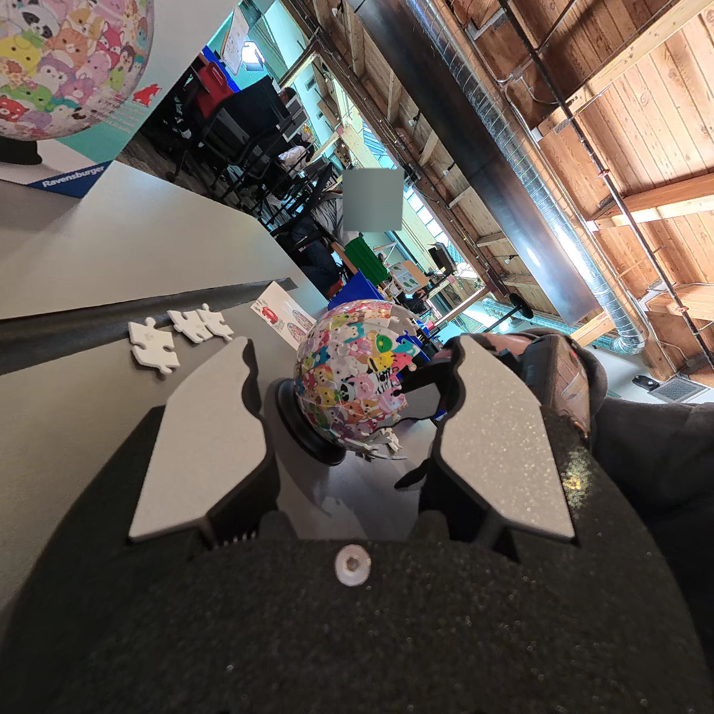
Can you tell how far the spot at pixel (685, 556) is from the camera? Tell me briefly.
About 0.266 meters from the camera.

Can you tell how far the spot at pixel (77, 10) is from the camera? Tell me briefly.
About 0.133 meters from the camera.

Can you tell how far the spot at pixel (224, 313) is from the camera? Tell me briefly.
About 0.274 meters from the camera.

Can you tell how far the spot at pixel (468, 98) is from the camera? Tell me briefly.
About 3.192 meters from the camera.

Can you tell how far the spot at pixel (333, 427) is from the camera? Tell me briefly.
About 0.213 meters from the camera.

Can you tell how far the spot at pixel (194, 313) is from the camera? Tell me briefly.
About 0.229 meters from the camera.

What's the 3D distance the spot at pixel (333, 427) to the spot at pixel (194, 313)? Answer in a sentence.
My estimate is 0.137 meters.

